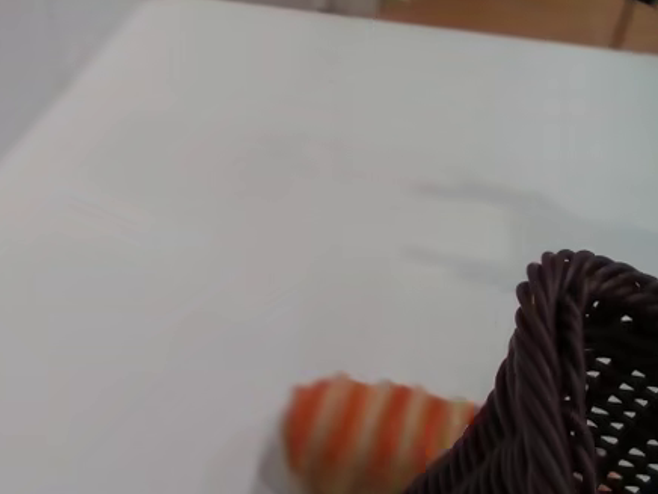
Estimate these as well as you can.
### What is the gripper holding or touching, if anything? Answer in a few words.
Can't tell; no gripper fingers visible

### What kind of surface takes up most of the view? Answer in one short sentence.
It is a smooth white surface, like a tabletop.

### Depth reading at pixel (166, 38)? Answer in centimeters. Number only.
93.3

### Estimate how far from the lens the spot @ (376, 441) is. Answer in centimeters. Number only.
47.0

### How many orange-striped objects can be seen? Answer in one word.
One

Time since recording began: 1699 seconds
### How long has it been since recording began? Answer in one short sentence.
It has been 1699 seconds since recording began.

